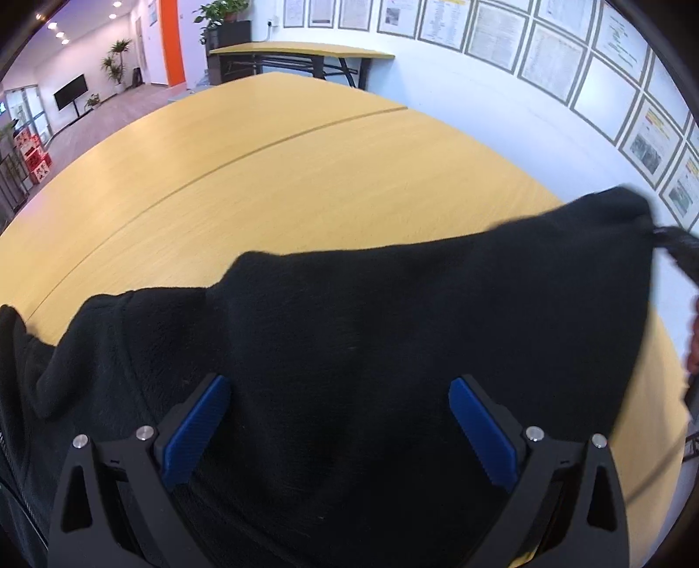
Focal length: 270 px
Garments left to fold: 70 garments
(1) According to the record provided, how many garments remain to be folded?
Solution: There are 70 garments left to fold.
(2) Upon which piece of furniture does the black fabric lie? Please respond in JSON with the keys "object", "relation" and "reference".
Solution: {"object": "black fabric", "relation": "on", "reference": "wooden table"}
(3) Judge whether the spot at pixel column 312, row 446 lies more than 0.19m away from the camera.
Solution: No
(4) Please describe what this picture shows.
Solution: A gripper with two fingers is positioned over a piece of black fabric on a light wooden table, in a room with framed documents on a white wall.
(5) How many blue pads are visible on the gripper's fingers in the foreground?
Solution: Two blue pads
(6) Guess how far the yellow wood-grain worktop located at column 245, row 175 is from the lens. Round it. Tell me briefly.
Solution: Roughly 0.20m from the viewpoint.
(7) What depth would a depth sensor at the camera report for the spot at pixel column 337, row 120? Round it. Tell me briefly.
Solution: Around 0.28m.
